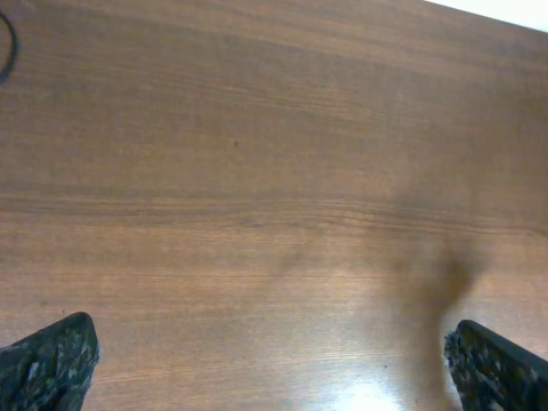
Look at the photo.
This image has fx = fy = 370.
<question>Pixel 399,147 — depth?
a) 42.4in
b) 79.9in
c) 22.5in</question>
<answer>c</answer>
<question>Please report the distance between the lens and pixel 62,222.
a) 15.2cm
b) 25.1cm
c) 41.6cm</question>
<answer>c</answer>
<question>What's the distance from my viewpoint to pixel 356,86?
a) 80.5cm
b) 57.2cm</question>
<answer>b</answer>
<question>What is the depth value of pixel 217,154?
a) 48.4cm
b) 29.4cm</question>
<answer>a</answer>
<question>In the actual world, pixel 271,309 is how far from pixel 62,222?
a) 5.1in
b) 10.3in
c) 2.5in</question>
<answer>b</answer>
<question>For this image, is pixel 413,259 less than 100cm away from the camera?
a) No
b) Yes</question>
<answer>b</answer>
